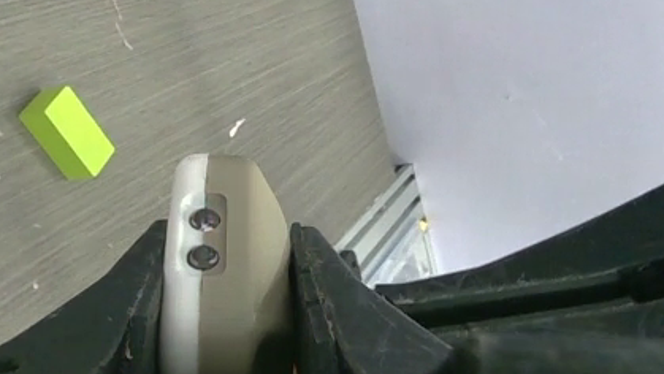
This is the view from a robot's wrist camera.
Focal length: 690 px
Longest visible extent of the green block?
approximately 2.1 inches
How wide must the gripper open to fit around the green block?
approximately 1.3 inches
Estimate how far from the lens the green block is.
approximately 15.0 inches
